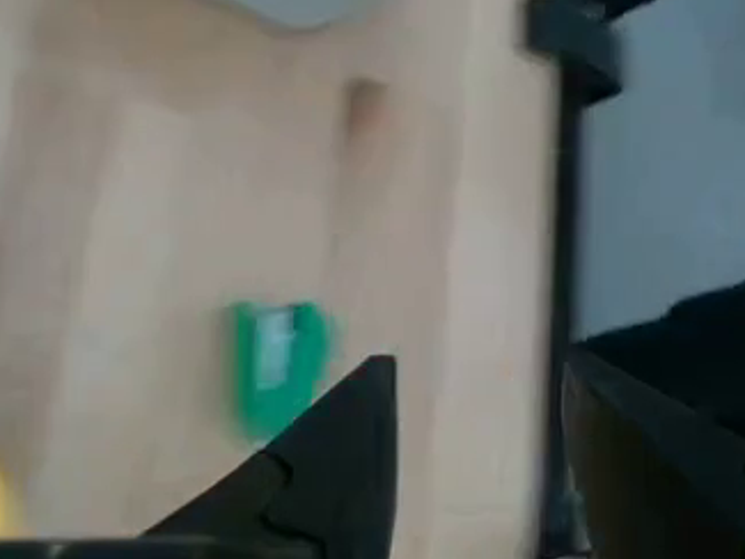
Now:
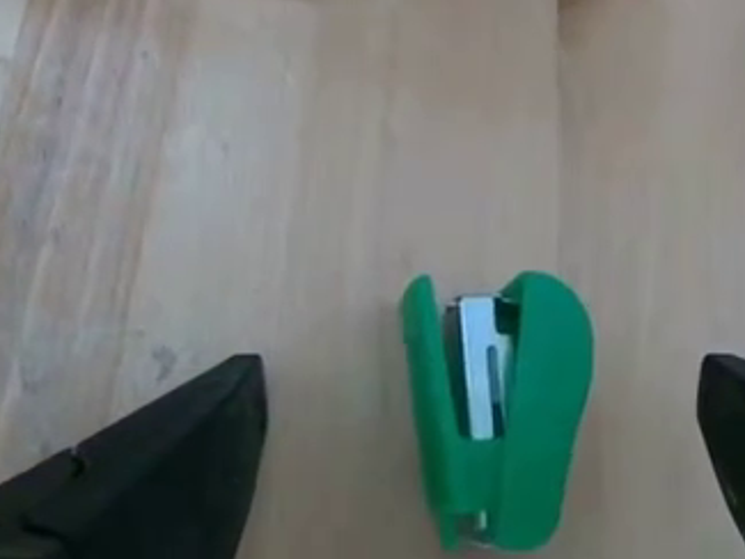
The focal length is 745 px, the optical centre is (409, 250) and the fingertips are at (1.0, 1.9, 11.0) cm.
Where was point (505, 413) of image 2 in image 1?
[280, 380]
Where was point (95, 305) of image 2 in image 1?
[50, 300]
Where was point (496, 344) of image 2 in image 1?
[280, 343]
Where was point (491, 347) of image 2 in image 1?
[277, 345]
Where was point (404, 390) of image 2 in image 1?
[229, 366]
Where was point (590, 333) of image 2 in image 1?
[328, 338]
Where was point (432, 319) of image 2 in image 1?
[247, 328]
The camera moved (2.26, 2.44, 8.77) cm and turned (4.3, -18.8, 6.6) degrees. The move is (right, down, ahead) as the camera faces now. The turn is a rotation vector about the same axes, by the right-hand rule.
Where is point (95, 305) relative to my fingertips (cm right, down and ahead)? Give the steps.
Same point in image 1: (50, 300)
Lens distortion: small
Without the rotation = (50, 300) rotated by (-4.3, 18.8, -6.6) degrees = (326, 374)
Disparity in x = 326 - 95 = 231 px
Pixels from centre = 326 - 409 = -83 px
Depth = (focal length * move right - pixels from centre * move ahead) / disparity = (745 * 2.26 - (-83) * 8.77) / 231 = (1683.7 - (-727.91)) / 231 = 2411.61 / 231 = 10.4 cm
Right of the camera = (x - centre x) * depth / focal length = (95 - 409) * 10.4 / 745 = -4.4 cm
Down from the camera = (y - centre y) * depth / focal length = (305 - 250) * 10.4 / 745 = 0.8 cm
Offset = (right, down, depth) - fingertips = (-4.4, 0.8, 10.4) - (1.0, 1.9, 11.0) = (-5.4, -1.1, -0.6) cm
Would the fingertips close on that exact spot? no
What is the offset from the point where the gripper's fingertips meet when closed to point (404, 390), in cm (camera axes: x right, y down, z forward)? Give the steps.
Same point in image 1: (229, 366)
Lens distortion: small
Without the rotation = (229, 366) rotated by (-4.3, 18.8, -6.6) degrees = (493, 427)
Disparity in x = 493 - 404 = 89 px
Pixels from centre = 493 - 409 = 84 px
Depth = (focal length * move right - pixels from centre * move ahead) / disparity = (745 * 2.26 - 84 * 8.77) / 89 = (1683.7 - 736.68) / 89 = 947.02 / 89 = 10.6 cm
Right of the camera = (x - centre x) * depth / focal length = (404 - 409) * 10.6 / 745 = -0.1 cm
Down from the camera = (y - centre y) * depth / focal length = (390 - 250) * 10.6 / 745 = 2.0 cm
Offset = (right, down, depth) - fingertips = (-0.1, 2.0, 10.6) - (1.0, 1.9, 11.0) = (-1.1, 0.1, -0.4) cm
Would the fingertips close on that exact spot? yes
